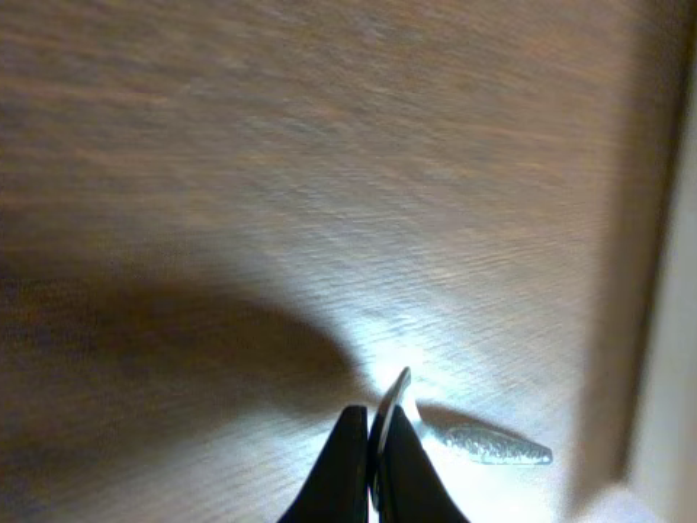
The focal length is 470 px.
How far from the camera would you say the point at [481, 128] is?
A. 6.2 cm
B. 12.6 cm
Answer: B.
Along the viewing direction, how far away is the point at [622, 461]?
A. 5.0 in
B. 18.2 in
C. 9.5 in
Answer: C.
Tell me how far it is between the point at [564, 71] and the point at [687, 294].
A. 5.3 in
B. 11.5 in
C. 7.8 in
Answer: A.
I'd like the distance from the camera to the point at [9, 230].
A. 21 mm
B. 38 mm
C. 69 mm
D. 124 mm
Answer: C.
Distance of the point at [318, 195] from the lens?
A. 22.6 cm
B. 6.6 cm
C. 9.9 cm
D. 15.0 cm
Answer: C.
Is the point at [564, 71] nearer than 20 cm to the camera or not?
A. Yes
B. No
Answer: A.
